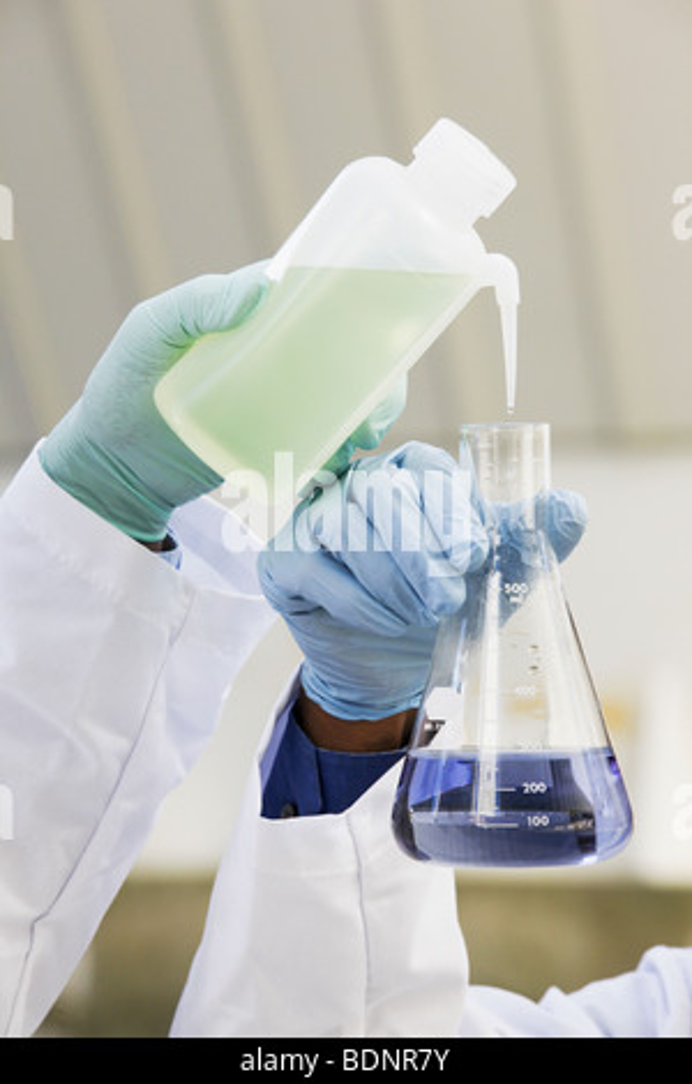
| depth to the erlenmeyer flask | 74.6cm |
| the plastic bottle depth value | 72.0cm |
| Euclidean the plastic bottle seen at column 344, row 314–the point at column 370, row 706 | 23.6cm |
| the white bottle cap depth | 71.7cm |
| the blue nitrile glove observed depth | 78.1cm |
